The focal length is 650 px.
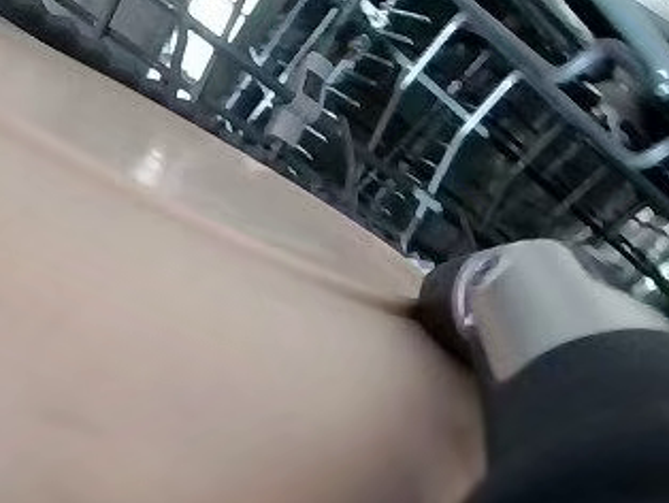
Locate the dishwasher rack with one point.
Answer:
(422,30)

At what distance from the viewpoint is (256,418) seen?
7.7cm

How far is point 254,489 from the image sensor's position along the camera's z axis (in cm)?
7.4

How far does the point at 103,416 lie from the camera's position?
71 millimetres

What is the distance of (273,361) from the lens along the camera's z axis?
0.081m

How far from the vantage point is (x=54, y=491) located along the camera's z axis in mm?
67

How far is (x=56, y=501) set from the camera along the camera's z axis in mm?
67

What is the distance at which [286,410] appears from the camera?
0.260ft

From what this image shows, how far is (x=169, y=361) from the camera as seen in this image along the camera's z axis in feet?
0.248
